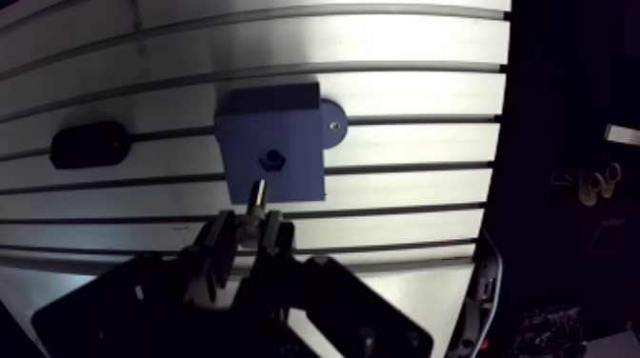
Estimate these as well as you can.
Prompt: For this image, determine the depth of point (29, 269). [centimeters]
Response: 42.2 centimeters

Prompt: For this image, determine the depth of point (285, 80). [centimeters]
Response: 30.2 centimeters

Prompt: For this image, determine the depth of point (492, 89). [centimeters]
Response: 30.2 centimeters

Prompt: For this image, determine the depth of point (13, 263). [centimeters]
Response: 42.7 centimeters

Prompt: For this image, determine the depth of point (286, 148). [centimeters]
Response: 25.9 centimeters

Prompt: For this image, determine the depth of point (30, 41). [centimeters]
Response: 26.7 centimeters

